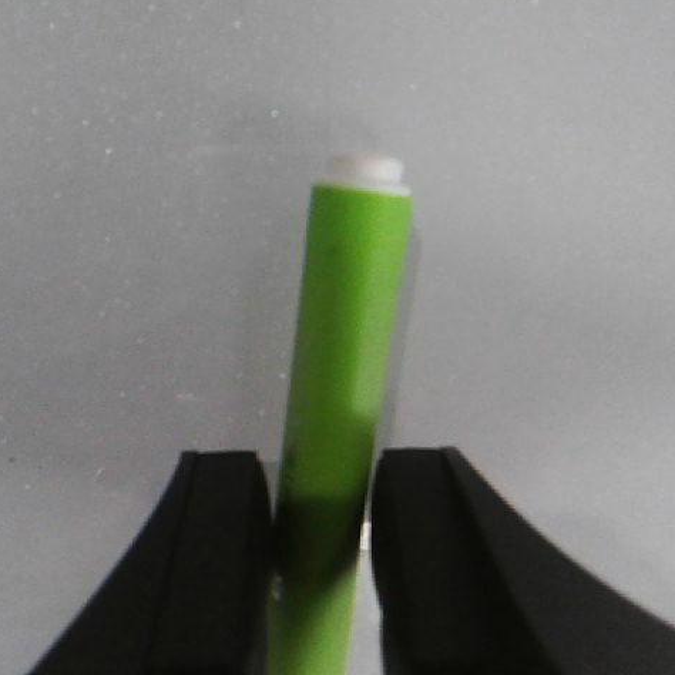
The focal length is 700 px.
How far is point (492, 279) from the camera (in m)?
0.113
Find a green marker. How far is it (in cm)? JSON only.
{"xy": [359, 220], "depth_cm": 9.2}
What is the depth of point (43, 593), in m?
0.123
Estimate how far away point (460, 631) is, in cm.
7.8
